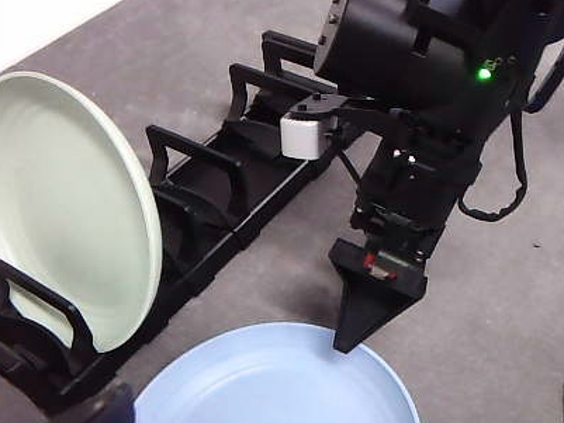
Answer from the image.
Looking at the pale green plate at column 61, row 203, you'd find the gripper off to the right in this shot.
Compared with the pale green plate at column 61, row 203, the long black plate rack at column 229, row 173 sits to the right in the photo.
